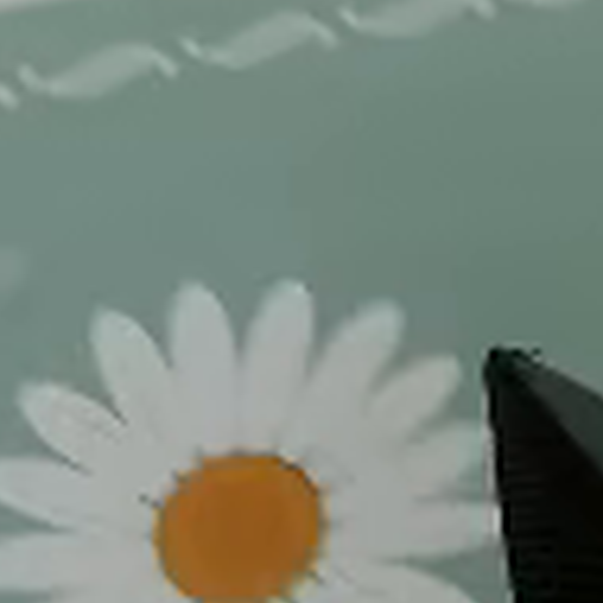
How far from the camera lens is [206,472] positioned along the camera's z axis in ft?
1.12

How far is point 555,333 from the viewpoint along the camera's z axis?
34.9cm

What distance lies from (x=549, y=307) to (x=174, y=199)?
88 mm

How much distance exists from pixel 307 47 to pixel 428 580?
124 mm

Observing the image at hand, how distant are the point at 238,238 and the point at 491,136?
0.06m

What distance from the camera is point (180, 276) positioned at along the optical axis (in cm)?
33.2

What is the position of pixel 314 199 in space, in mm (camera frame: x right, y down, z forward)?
(3, -22, 334)

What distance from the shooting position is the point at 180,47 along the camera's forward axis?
0.32 m

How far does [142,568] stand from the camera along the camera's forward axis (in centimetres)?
34.3

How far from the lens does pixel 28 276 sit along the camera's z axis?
1.073ft

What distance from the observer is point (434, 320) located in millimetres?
344

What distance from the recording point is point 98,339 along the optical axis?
33.2cm

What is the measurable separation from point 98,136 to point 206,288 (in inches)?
1.61

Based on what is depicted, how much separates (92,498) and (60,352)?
0.109 ft

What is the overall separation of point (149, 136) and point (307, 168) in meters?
0.04

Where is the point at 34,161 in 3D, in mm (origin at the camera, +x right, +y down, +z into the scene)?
(-57, -30, 323)

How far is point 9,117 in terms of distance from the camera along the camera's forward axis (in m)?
0.32

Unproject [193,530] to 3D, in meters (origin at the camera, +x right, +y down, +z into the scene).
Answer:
(-0.024, 0.051, 0.344)
